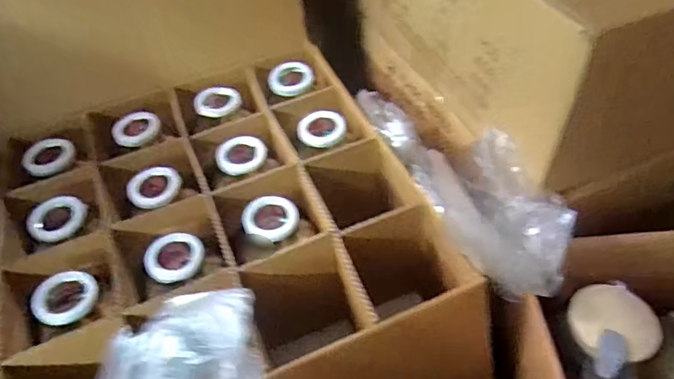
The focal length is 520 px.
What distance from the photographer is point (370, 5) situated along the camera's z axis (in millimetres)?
784

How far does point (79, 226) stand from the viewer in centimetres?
58.8

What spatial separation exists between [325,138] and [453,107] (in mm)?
167

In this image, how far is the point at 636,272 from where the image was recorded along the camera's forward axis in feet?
2.743

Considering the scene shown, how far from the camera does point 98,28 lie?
678 millimetres

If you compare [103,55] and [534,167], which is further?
[103,55]

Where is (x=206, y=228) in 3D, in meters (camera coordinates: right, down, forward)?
(-0.148, 0.044, 0.595)

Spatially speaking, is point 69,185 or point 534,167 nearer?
point 534,167

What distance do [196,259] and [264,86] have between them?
0.983ft

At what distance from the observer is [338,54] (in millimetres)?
1164

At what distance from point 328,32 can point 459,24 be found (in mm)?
603

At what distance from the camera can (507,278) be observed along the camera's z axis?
1.650 ft

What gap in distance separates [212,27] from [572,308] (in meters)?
0.578

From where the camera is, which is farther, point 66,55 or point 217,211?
point 66,55

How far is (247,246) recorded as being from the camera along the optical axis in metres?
0.603

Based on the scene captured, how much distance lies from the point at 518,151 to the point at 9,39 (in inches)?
24.32

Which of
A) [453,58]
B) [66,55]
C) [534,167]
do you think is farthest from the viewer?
[66,55]

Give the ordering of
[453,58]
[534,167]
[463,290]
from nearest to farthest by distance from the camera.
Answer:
[463,290] → [534,167] → [453,58]

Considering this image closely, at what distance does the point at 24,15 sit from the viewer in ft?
2.091

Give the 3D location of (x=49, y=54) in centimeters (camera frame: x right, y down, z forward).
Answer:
(-36.5, -17.2, 66.7)

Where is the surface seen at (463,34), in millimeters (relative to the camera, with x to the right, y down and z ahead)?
(141, -174, 587)

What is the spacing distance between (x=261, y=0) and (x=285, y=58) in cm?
8.5

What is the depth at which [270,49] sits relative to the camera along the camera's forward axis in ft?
2.466
